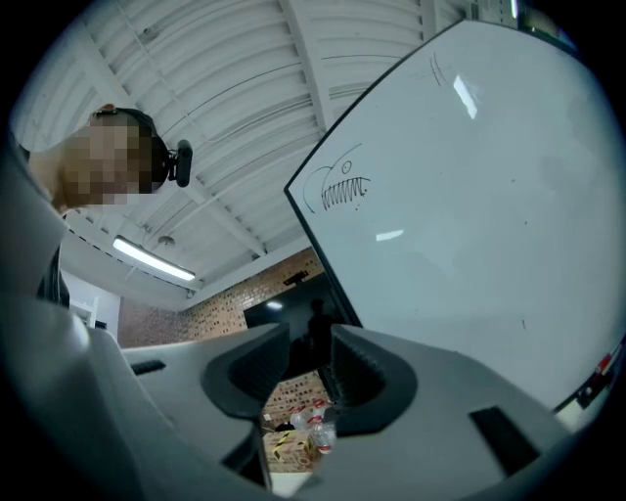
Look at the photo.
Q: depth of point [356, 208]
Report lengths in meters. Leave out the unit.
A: 0.313
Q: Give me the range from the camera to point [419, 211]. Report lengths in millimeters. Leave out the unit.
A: 224
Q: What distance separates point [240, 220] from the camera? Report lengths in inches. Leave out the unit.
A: 76.3
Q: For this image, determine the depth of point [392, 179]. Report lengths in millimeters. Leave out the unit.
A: 261
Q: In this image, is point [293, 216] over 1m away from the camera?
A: Yes.
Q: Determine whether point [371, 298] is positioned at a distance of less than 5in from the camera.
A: No.
